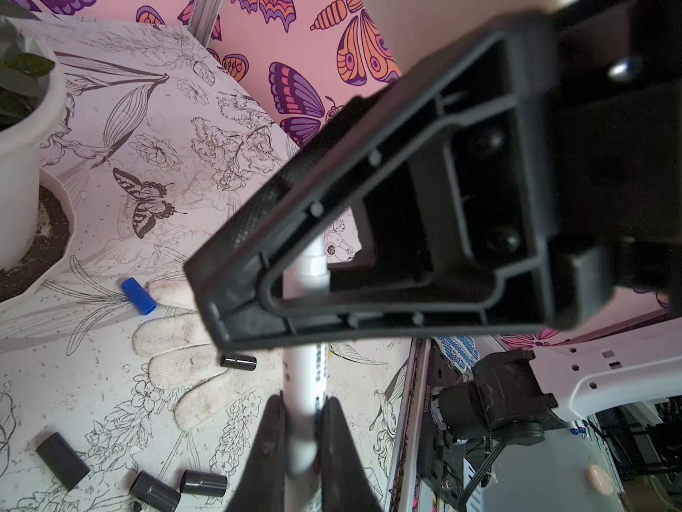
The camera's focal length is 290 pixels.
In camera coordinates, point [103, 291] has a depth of 0.233 m.
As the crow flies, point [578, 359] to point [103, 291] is 0.478 m.
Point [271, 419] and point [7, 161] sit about 0.173 m from each other.
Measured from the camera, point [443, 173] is 0.068 m away.
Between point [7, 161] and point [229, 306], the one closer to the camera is point [229, 306].
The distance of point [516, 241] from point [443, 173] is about 0.021 m.
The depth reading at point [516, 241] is 0.069 m.
